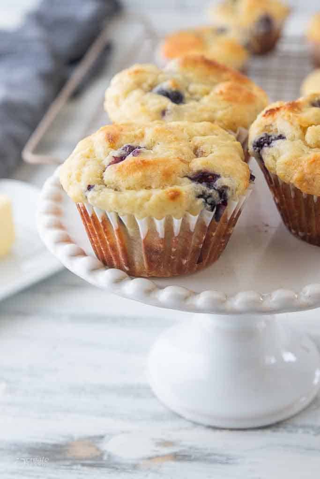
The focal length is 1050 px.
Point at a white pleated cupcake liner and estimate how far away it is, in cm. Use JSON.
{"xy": [159, 239], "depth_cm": 42.7}
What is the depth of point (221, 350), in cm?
47.4
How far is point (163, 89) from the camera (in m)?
0.489
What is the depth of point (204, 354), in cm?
47.8
